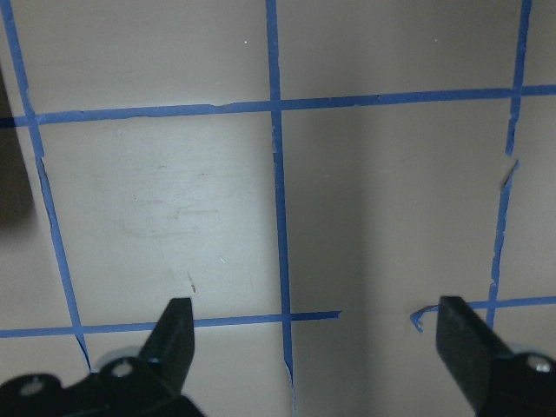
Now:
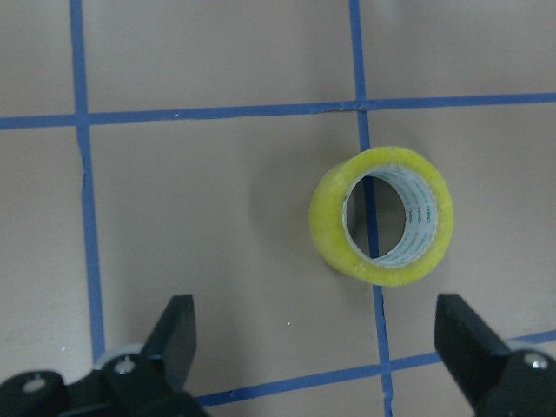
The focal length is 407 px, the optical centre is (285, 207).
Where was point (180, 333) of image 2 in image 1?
on the gripper
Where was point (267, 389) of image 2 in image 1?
[406, 100]
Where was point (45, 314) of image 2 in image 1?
[229, 12]
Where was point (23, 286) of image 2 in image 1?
out of view
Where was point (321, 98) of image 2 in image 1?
out of view
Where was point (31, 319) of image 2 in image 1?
[218, 15]
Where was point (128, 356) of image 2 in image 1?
on the gripper
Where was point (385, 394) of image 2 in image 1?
[509, 119]
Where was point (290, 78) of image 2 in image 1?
out of view
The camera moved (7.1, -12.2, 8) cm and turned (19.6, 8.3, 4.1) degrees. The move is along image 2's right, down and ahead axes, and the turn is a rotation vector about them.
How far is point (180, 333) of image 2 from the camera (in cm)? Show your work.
Match in image 1: it moves with the camera, so can't triangulate
Depth by eye ≈ 12.6 cm
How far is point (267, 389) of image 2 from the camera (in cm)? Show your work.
Match in image 1: (406, 100)
Lens distortion: small
Without the rotation = (406, 100) rotated by (-19.6, -8.3, -4.1) degrees = (338, 237)
Shift in y = 237 − 389 = -152 px
Pixels from centre = 237 − 207 = 30 px
Depth = (focal length × move down − pixels from centre × move ahead) / shift = (407 × (-12.2) − 30 × 8) / (-152) = (-4965.4 − 240) / (-152) = -5205.4 / (-152) = 34.2 cm
